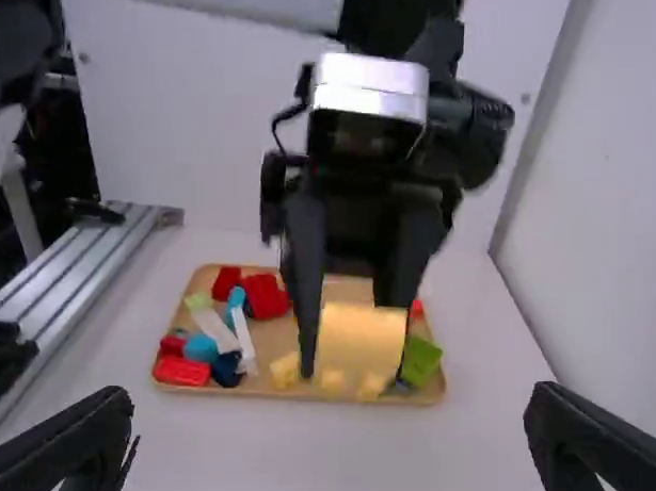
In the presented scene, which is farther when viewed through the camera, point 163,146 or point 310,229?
point 163,146

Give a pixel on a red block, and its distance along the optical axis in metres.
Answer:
(266, 297), 0.628 metres

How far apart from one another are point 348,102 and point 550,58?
2.282ft

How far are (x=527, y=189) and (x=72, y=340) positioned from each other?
0.786m

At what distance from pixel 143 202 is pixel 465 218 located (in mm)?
639

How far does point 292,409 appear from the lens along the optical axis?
501 millimetres

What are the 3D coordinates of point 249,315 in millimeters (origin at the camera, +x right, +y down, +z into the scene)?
(-118, 106, 626)

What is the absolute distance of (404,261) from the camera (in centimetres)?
19.2

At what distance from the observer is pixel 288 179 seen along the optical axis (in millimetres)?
215

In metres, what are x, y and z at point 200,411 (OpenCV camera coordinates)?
(-0.151, 0.196, 0.486)

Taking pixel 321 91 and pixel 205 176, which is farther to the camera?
pixel 205 176

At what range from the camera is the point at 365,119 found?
0.154 metres

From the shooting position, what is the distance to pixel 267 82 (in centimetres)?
71.0

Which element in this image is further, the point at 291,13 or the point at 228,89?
the point at 228,89

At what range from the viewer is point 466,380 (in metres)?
0.566

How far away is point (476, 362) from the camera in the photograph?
0.595 metres

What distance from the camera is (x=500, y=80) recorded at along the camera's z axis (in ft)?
2.304

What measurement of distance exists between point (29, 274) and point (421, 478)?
60.6 centimetres
